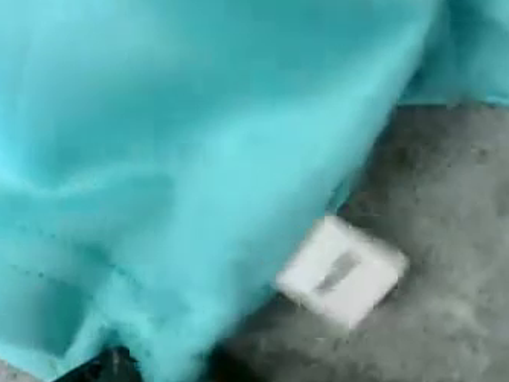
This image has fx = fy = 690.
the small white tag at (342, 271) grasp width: 0.017 m
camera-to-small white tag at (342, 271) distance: 0.121 m
